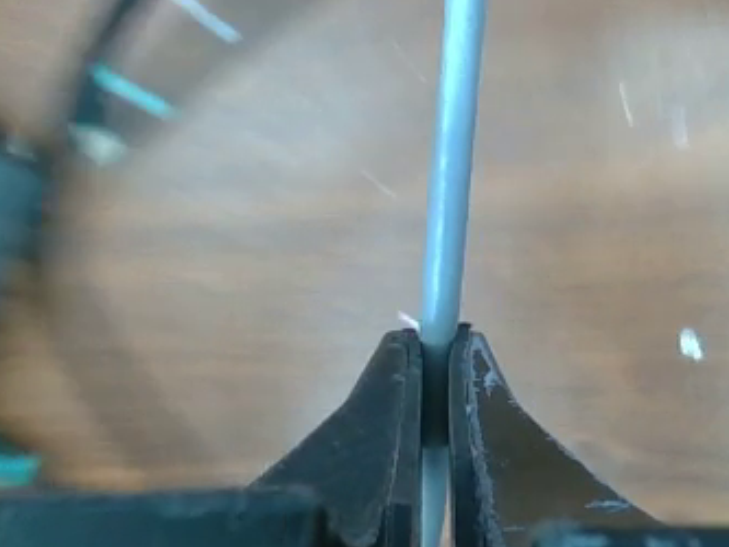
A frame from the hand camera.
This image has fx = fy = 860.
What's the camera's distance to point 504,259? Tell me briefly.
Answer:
Maybe 0.261 meters.
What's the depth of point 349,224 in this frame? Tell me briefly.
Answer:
Roughly 0.276 meters.
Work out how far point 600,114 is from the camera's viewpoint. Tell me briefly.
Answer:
0.247 meters, roughly.
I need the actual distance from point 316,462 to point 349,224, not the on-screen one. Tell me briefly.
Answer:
Around 0.189 meters, point to point.
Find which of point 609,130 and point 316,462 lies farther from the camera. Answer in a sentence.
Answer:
Point 609,130 is the farther one.
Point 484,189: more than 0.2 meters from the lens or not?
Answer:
yes
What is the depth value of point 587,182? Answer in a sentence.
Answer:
It's about 0.250 meters away.
